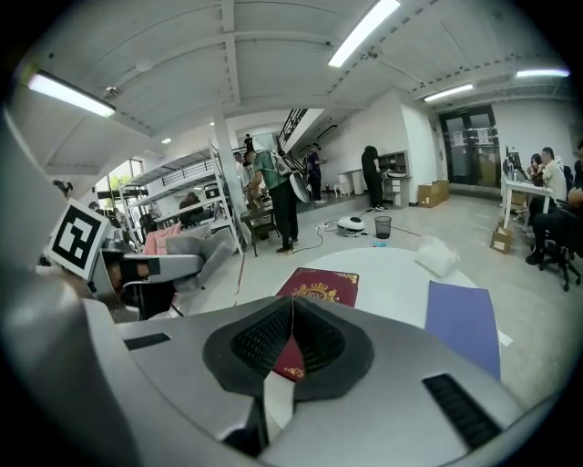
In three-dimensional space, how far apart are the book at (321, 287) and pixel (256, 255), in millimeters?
Roughly 1970 millimeters in a straight line.
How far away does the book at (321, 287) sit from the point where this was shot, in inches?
Looks like 10.4 inches.
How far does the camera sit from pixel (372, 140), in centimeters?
Estimated at 291.5 centimeters.
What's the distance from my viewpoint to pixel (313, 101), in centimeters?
I'd say 237.1 centimeters.
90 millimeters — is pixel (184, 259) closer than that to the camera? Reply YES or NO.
NO
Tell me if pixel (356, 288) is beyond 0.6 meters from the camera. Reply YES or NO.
NO
